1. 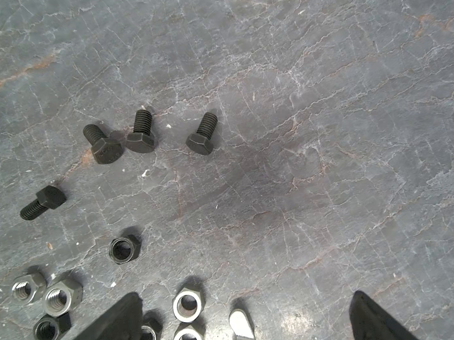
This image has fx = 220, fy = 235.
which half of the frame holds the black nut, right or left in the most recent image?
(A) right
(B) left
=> (B)
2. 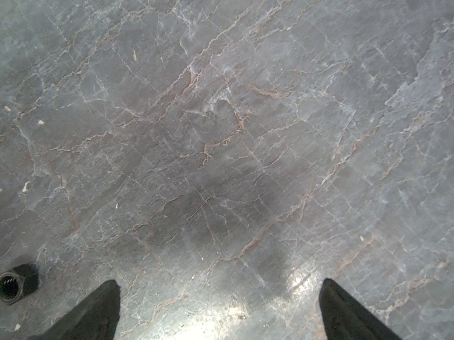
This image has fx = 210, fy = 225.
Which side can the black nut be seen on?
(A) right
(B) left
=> (B)
